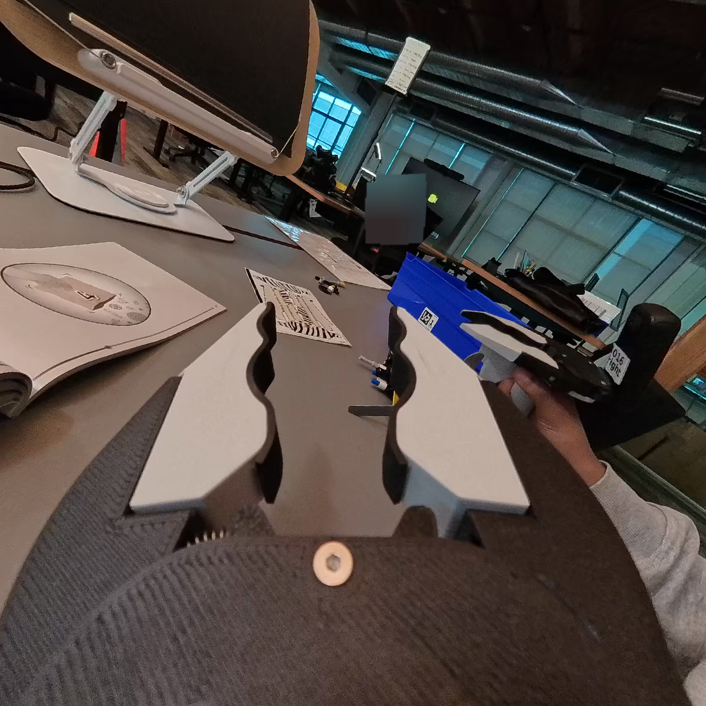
Operator: Compute the depth of the plane at pixel x=380, y=375 in camera coordinates. A rough figure will do. Answer in a sentence.
Robot: The camera is separated from the plane at pixel x=380, y=375 by 0.35 meters.
Operator: Compute the depth of pixel x=484, y=486 in camera coordinates. A rough figure will do. Answer in a sentence.
Robot: The camera is separated from pixel x=484, y=486 by 0.07 meters.
Operator: Compute the depth of pixel x=74, y=178 in camera coordinates. A rough figure will do. Answer in a sentence.
Robot: The camera is separated from pixel x=74, y=178 by 0.37 meters.
